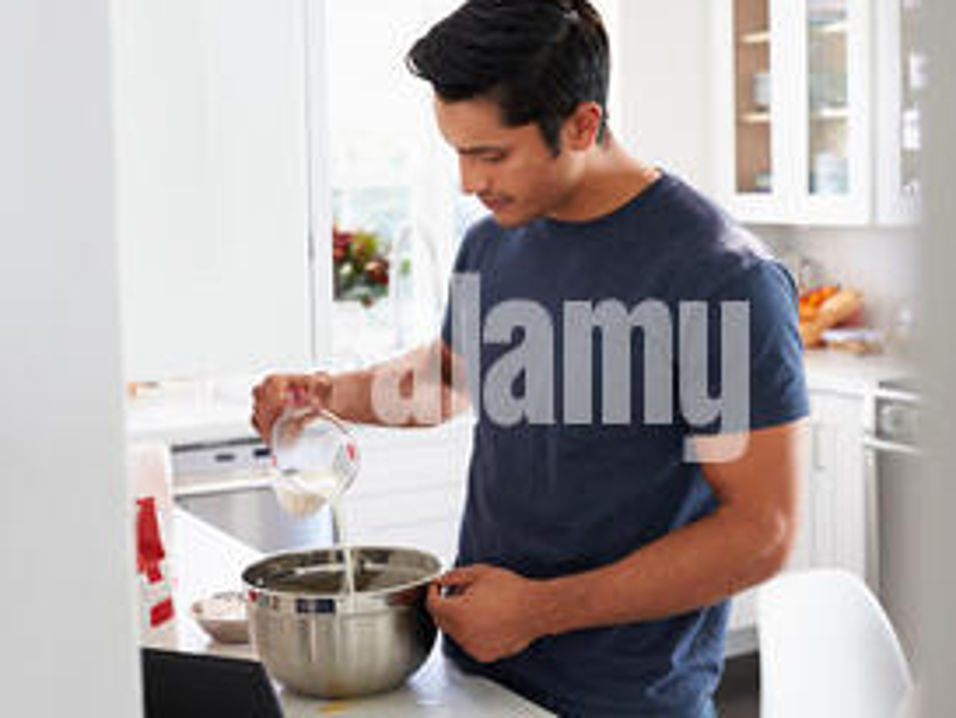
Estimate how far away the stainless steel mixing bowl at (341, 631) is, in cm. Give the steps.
Opposite edges: (248, 626), (435, 626)
Physical span ≈ 20.1 cm
Apparent span = 435 − 248 = 187 px
Focal length ≈ 1450 px
Depth = focal length × physical span ÷ apparent span = 1450 × 20.1 ÷ 187 = 155.9 cm
